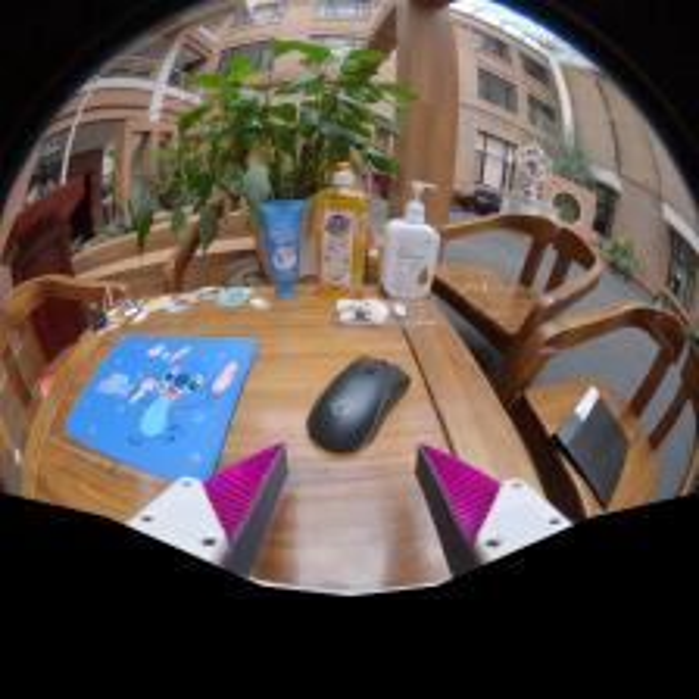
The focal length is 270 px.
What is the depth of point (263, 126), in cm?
54.9
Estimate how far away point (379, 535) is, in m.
0.17
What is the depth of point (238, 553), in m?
0.07
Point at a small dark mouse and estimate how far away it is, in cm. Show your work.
Position in the image: (351, 410)
Edge pixels: (328, 385), (379, 420)
Size in pixels = √((379 - 328)² + (420 - 385)²) = 62 px
Actual size ≈ 5.6 cm
Depth = focal length × actual size / size in pixels = 270 × 5.6 / 62 = 24.4 cm
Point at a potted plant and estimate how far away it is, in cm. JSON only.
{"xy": [248, 148], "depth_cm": 58.6}
